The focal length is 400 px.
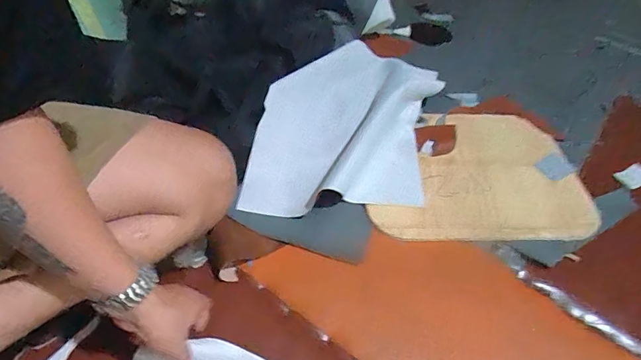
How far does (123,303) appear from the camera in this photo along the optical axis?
1.302 ft

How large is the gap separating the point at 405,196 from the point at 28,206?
54.5cm

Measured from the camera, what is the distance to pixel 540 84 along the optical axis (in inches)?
52.21

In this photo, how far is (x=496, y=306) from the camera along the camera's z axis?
59.3 centimetres

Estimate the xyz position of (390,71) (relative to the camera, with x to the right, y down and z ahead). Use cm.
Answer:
(17.4, -27.1, 99.8)

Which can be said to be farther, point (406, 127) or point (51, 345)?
point (406, 127)

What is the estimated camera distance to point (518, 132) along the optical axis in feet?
2.804

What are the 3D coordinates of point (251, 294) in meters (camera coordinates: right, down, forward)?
(-0.101, 0.168, 0.589)

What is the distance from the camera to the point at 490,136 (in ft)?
2.765

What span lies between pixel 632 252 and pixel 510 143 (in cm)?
29.2

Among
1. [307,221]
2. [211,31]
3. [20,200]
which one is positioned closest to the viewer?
[20,200]

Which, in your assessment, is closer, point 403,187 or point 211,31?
point 403,187

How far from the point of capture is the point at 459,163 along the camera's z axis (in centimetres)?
77.7

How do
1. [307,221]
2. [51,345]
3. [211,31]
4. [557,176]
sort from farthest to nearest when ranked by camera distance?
1. [211,31]
2. [557,176]
3. [307,221]
4. [51,345]

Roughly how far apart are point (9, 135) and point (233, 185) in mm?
268

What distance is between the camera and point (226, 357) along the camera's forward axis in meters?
0.515

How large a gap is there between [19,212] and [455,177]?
25.94 inches

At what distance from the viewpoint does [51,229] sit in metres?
0.342

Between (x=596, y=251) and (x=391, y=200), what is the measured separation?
1.107 ft

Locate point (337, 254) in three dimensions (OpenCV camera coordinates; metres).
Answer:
(0.027, 0.118, 0.635)

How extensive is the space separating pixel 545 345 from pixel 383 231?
0.903 feet

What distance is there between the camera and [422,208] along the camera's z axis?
698 mm

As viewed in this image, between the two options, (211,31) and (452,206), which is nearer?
(452,206)
